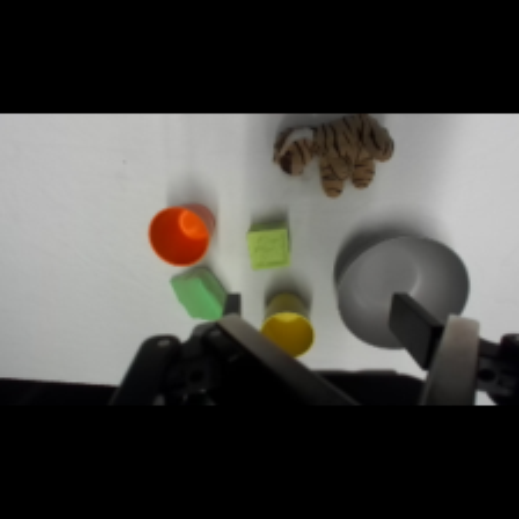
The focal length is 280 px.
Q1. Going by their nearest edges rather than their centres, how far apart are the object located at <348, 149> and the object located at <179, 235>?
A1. 4.4 inches

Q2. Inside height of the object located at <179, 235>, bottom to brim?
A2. 2.9 inches

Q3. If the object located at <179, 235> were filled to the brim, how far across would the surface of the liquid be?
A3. 3.0 inches

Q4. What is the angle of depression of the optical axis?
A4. 70°

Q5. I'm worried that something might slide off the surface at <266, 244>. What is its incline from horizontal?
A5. 1°

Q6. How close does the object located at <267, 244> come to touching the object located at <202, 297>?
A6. 2.8 inches

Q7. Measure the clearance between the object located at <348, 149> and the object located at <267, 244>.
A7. 2.5 inches

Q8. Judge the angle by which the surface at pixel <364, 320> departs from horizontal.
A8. 60°

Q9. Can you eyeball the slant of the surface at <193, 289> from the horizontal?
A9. 27°

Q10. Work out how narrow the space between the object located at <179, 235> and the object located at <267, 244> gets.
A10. 1.9 inches

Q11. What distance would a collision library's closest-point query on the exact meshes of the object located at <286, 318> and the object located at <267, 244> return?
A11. 2.2 inches

